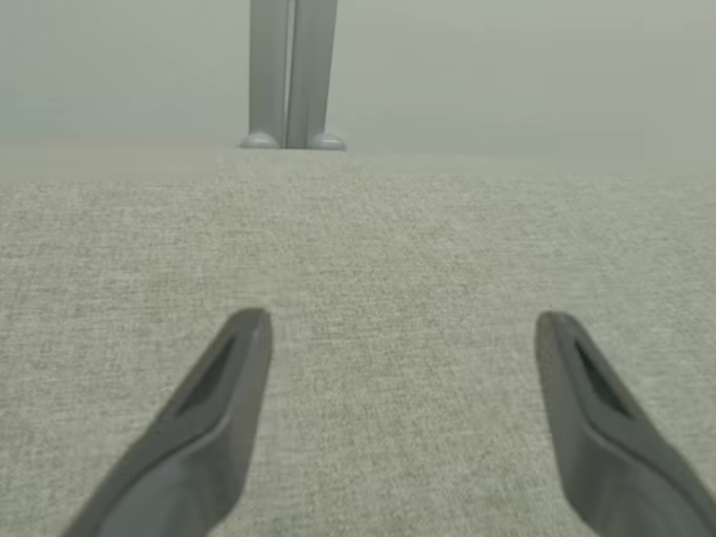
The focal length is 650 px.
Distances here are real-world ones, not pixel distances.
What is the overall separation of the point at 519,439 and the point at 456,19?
0.531 meters

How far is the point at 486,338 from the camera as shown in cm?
18.7

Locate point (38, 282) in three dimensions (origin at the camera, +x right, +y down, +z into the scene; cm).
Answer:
(-9.2, 0.4, 18.9)

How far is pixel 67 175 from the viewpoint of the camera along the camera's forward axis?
257 mm

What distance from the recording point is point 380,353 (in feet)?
0.580

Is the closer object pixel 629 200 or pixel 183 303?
pixel 183 303

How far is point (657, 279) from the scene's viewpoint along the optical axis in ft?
0.746

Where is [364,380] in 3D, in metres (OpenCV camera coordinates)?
(0.002, 0.029, 0.167)

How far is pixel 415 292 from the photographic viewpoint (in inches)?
7.98

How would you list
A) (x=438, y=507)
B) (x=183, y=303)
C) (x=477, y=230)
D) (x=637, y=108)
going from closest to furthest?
(x=438, y=507), (x=183, y=303), (x=477, y=230), (x=637, y=108)

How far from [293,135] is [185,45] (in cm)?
12.8

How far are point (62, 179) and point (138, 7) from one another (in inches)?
13.53

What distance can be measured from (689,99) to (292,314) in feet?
2.274

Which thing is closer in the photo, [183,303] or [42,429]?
[42,429]

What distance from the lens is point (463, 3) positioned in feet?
1.962

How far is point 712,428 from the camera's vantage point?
16.6 cm

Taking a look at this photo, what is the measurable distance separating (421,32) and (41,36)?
0.327 meters

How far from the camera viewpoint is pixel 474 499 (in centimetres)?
14.0

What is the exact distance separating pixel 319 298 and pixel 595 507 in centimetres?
12.7

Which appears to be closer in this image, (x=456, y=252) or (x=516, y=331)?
(x=516, y=331)

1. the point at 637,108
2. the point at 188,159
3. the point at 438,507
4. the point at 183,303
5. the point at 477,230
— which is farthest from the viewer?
the point at 637,108

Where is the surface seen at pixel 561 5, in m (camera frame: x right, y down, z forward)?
(0.200, -0.256, 0.621)

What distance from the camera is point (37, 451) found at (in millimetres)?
140
